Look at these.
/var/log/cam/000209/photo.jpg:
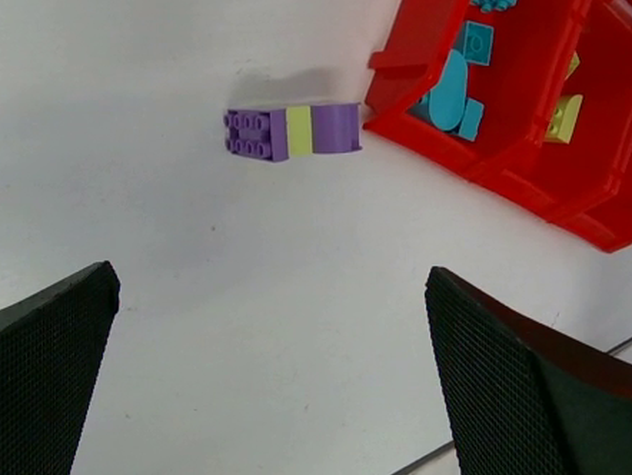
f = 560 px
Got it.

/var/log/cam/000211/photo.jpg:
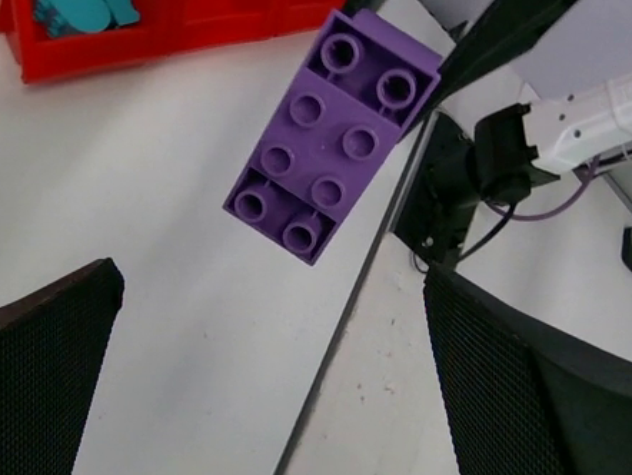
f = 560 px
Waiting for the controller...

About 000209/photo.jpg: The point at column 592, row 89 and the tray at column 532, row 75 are 12.5 cm apart.
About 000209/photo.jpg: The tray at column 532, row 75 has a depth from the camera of 44.3 cm.
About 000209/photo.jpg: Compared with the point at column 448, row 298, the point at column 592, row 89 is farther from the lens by 39.7 cm.
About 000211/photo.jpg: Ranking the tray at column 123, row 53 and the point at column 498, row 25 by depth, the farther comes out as the tray at column 123, row 53.
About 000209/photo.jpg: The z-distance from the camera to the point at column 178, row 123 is 36.2 cm.
